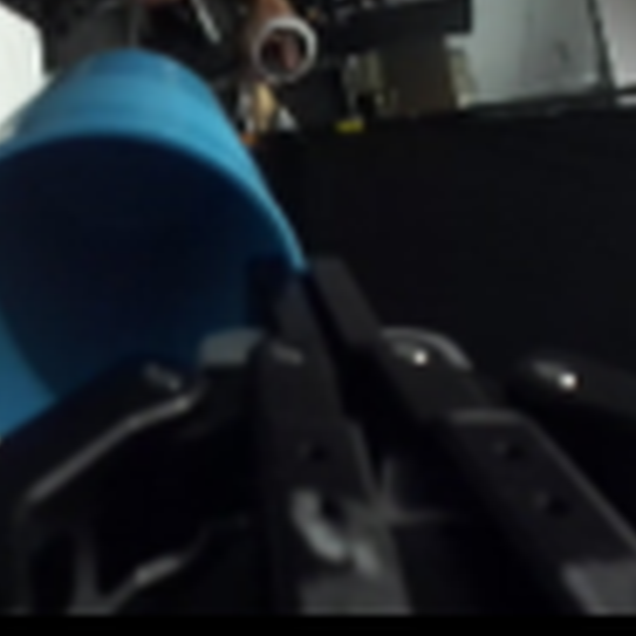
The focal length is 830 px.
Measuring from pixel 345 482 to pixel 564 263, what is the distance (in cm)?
97.2

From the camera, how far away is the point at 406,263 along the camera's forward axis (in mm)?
1043

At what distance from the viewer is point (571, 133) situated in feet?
3.646

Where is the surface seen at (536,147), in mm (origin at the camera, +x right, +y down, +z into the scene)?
(275, -222, 1107)

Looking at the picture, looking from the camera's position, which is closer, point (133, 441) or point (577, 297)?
point (133, 441)

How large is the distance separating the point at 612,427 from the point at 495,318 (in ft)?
2.933

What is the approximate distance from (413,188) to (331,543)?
1.041 meters

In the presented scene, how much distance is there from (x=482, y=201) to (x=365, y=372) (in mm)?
983

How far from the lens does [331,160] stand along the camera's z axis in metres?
1.140

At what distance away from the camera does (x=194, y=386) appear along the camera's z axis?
0.112 m

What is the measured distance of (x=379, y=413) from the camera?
4.75 inches

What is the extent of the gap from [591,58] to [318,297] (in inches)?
156.11

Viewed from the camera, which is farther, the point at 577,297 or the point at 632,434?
the point at 577,297

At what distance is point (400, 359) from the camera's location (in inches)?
4.80

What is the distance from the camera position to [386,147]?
1139mm

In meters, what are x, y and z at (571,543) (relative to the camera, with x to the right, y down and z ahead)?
(0.023, 0.020, 0.086)

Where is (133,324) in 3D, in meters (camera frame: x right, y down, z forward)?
(-0.044, 0.002, 0.196)

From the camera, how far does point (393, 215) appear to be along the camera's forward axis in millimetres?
1081

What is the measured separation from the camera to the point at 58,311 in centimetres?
18.7

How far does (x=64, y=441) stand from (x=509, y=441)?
0.167ft
